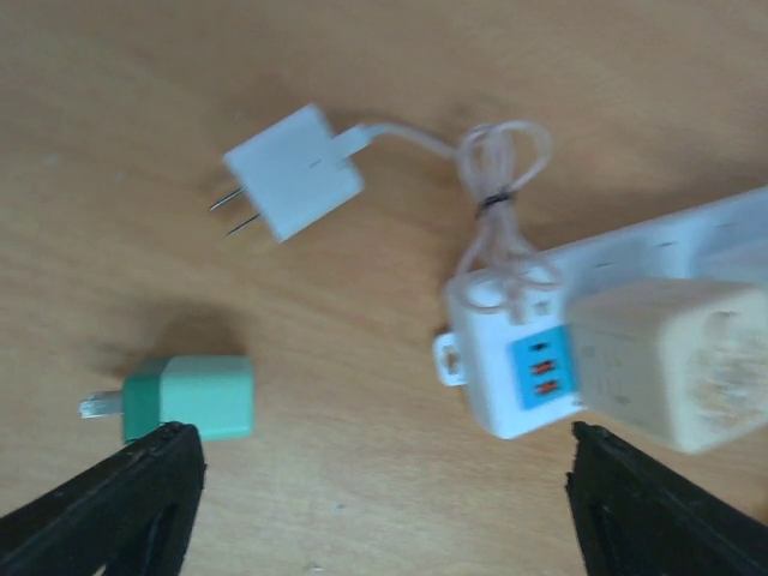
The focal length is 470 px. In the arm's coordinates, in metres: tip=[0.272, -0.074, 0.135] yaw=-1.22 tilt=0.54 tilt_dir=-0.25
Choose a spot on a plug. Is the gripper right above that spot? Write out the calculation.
Plug: pixel (201, 390)
Where the gripper would land: (296, 353)
Error right in the picture ≈ -0.039 m
Error up in the picture ≈ -0.006 m
Picture right, in the arm's axes = (cos(yaw), sin(yaw)) = (cos(-1.22), sin(-1.22)) = (0.344, -0.939)
Picture up, in the arm's axes = (-sin(yaw), cos(yaw)) = (0.939, 0.344)
Move = error right × picture right + error up × picture up = -0.039 × (0.344, -0.939) + (-0.006) × (0.939, 0.344) = (-0.019, 0.035) m
New position = tip + move = (0.272, -0.074) + (-0.019, 0.035) = (0.253, -0.039) m
Length of the move = √((-0.019)² + 0.035²) = 0.040 m
Lined up (within 0.02 m)? 0.040 ≥ 0.02, so no
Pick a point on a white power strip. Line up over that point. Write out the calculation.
White power strip: pixel (516, 375)
Where the gripper would land: (296, 353)
Error right in the picture ≈ 0.097 m
Error up in the picture ≈ -0.010 m
Picture right, in the arm's axes = (cos(yaw), sin(yaw)) = (cos(-1.22), sin(-1.22)) = (0.344, -0.939)
Picture up, in the arm's axes = (-sin(yaw), cos(yaw)) = (0.939, 0.344)
Move = error right × picture right + error up × picture up = 0.097 × (0.344, -0.939) + (-0.010) × (0.939, 0.344) = (0.024, -0.095) m
New position = tip + move = (0.272, -0.074) + (0.024, -0.095) = (0.296, -0.169) m
Length of the move = √(0.024² + (-0.095)²) = 0.098 m
Already lined up (within 0.02 m)? 0.098 ≥ 0.02, so no
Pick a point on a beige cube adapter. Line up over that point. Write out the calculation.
Beige cube adapter: pixel (670, 354)
Where the gripper would land: (296, 353)
Error right in the picture ≈ 0.122 m
Error up in the picture ≈ 0.008 m
Picture right, in the arm's axes = (cos(yaw), sin(yaw)) = (cos(-1.22), sin(-1.22)) = (0.344, -0.939)
Picture up, in the arm's axes = (-sin(yaw), cos(yaw)) = (0.939, 0.344)
Move = error right × picture right + error up × picture up = 0.122 × (0.344, -0.939) + 0.008 × (0.939, 0.344) = (0.049, -0.112) m
New position = tip + move = (0.272, -0.074) + (0.049, -0.112) = (0.321, -0.186) m
Length of the move = √(0.049² + (-0.112)²) = 0.122 m
Already lined up (within 0.02 m)? 0.122 ≥ 0.02, so no
